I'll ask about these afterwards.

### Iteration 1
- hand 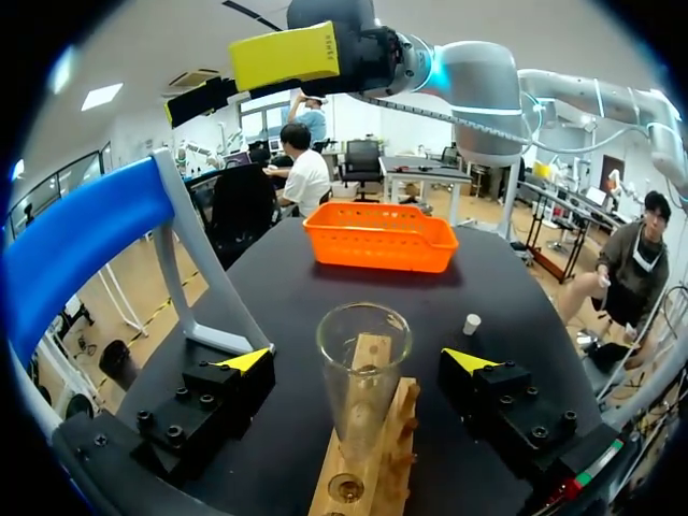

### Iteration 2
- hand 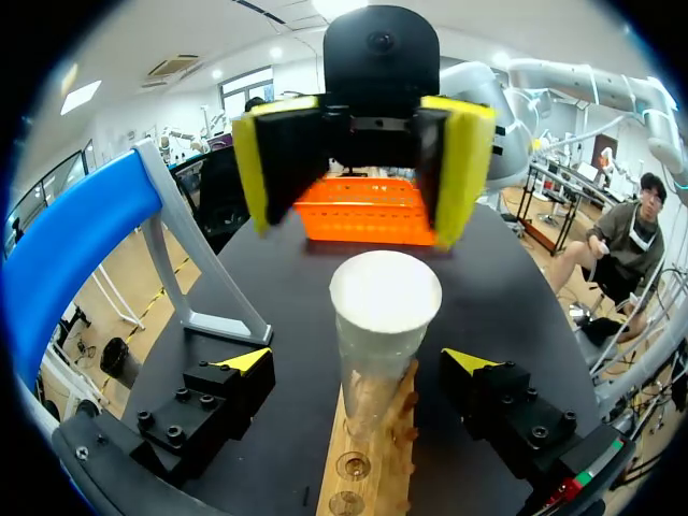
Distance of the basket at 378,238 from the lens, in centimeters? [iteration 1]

39.7

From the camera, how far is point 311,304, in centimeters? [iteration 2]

32.7

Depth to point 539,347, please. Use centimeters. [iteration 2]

23.5

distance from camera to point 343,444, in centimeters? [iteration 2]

16.6

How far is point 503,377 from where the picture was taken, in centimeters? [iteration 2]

6.5

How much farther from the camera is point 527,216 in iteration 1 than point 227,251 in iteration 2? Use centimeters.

275.8

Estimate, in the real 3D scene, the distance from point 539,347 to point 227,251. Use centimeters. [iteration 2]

60.5

